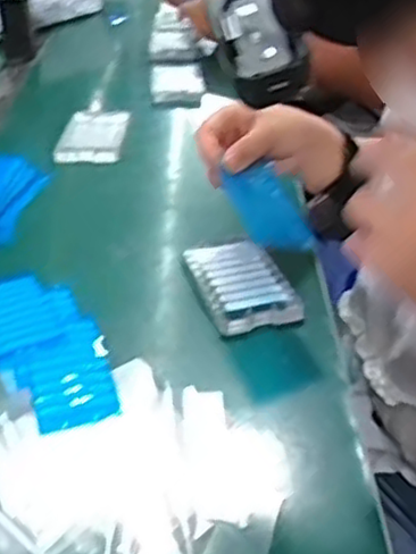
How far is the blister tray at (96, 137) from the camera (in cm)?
89.5
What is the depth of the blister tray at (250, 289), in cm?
64.4
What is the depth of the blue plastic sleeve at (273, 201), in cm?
63.0
